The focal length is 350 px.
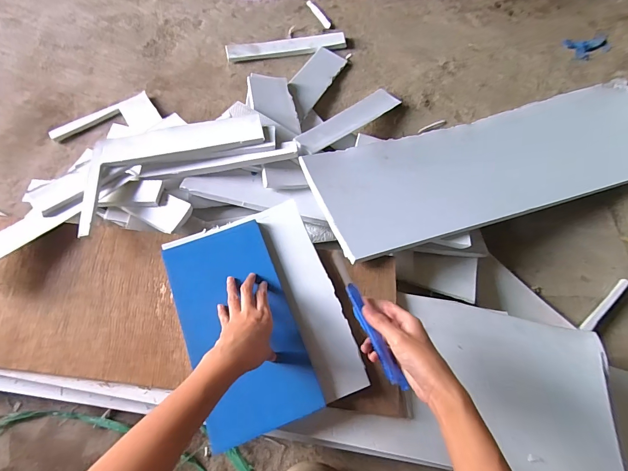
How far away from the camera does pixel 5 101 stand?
2.507 ft

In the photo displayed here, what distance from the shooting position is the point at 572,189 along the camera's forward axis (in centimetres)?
70.2

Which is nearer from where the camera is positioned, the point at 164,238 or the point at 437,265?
the point at 164,238

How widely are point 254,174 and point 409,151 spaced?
0.298 meters

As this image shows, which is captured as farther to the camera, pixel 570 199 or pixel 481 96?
pixel 481 96

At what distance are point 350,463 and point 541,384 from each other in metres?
0.299

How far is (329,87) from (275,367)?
0.612 meters

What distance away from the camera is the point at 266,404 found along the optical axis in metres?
0.461

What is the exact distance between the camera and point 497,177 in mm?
713

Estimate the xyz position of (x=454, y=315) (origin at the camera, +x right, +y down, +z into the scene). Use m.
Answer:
(0.212, 0.122, 0.555)

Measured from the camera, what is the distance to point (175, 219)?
57.6 centimetres

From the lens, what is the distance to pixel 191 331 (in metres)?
0.483

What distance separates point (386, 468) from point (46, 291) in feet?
1.872

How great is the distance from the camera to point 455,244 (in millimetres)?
610

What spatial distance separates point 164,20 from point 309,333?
2.896 ft

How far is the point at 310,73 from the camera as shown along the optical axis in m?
0.804

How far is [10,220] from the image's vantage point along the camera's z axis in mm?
552

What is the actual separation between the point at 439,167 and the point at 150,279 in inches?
21.55

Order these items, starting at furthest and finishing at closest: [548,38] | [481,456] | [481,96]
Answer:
[548,38], [481,96], [481,456]

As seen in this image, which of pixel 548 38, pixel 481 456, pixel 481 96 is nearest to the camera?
pixel 481 456

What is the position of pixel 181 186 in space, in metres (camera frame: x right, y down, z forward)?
(-0.234, -0.085, 0.606)

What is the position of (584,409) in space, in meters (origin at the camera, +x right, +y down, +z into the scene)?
(0.370, 0.239, 0.513)

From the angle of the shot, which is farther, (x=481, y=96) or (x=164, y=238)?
(x=481, y=96)
